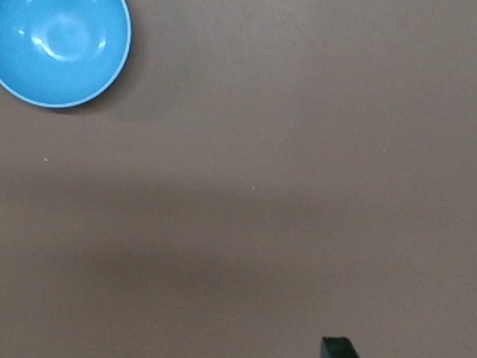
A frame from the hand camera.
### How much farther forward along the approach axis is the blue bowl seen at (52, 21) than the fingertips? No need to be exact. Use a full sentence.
For the fingertips to be even with the blue bowl seen at (52, 21), the arm must advance 15 in.

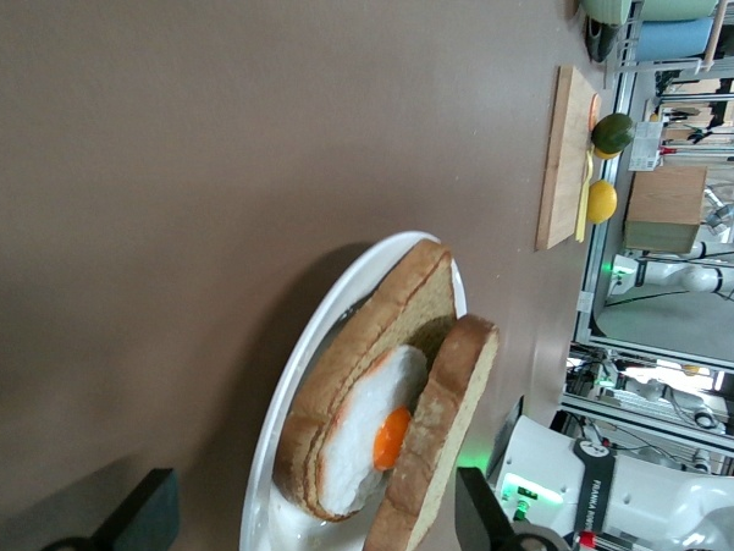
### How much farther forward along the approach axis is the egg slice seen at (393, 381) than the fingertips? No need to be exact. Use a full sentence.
For the fingertips to be even with the egg slice seen at (393, 381), the arm must advance 3 in.

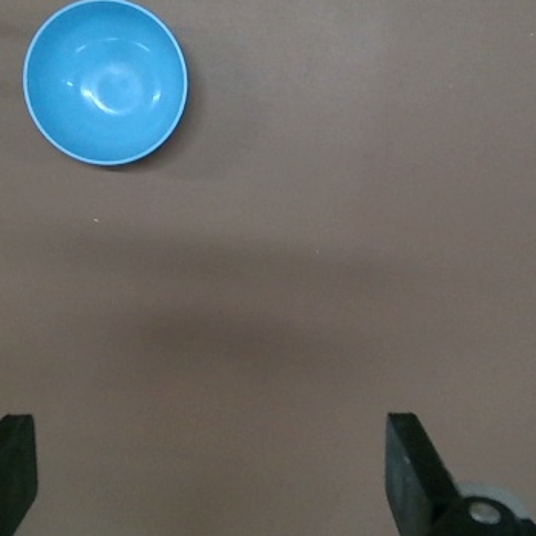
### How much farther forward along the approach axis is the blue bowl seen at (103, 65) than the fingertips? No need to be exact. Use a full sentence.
For the fingertips to be even with the blue bowl seen at (103, 65), the arm must advance 14 in.

